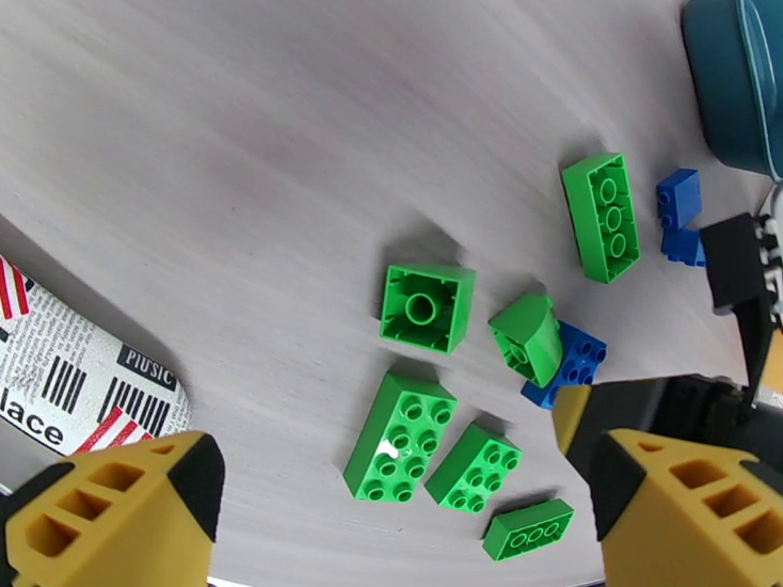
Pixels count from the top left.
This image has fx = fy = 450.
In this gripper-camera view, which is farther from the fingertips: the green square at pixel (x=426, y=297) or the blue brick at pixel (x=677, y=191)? blue brick
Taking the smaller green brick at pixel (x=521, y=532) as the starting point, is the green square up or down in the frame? up
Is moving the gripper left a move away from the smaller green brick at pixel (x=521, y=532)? Yes.
